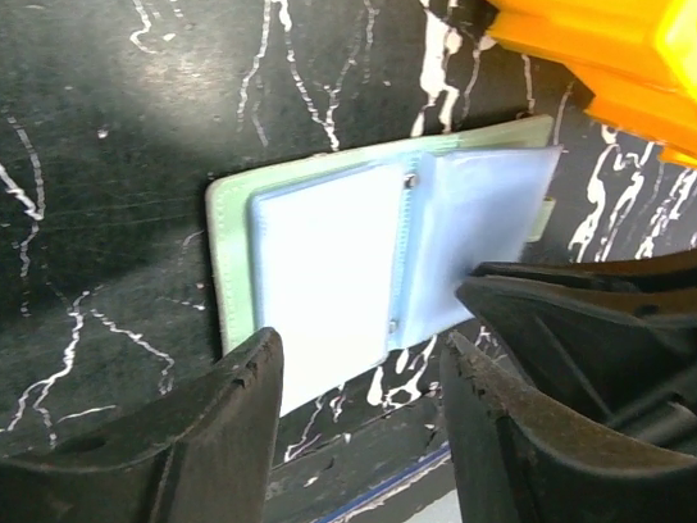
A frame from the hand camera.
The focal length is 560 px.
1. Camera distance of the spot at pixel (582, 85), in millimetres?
It's about 254 millimeters away.
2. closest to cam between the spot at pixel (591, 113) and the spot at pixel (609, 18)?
The spot at pixel (609, 18) is in front.
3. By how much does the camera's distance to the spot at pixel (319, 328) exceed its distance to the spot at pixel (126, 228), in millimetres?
55 millimeters farther.
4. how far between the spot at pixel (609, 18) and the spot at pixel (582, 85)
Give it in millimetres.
approx 112 millimeters
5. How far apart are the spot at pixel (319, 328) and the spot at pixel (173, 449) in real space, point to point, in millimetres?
The distance is about 145 millimeters.
